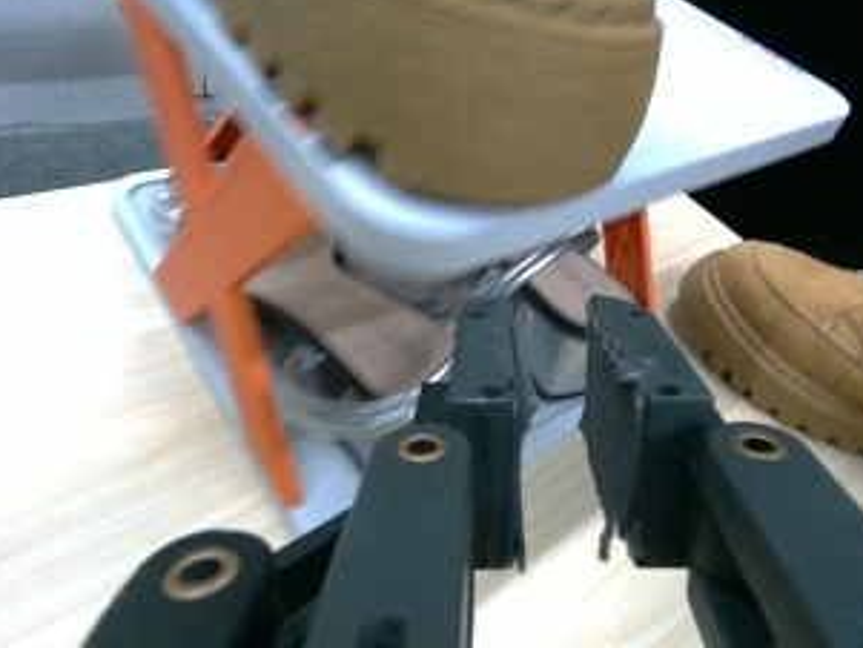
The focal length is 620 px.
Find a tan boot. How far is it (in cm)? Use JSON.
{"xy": [465, 67], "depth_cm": 12.3}
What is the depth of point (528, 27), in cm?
12.0
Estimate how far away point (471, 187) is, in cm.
13.7
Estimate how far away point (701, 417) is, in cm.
7.7
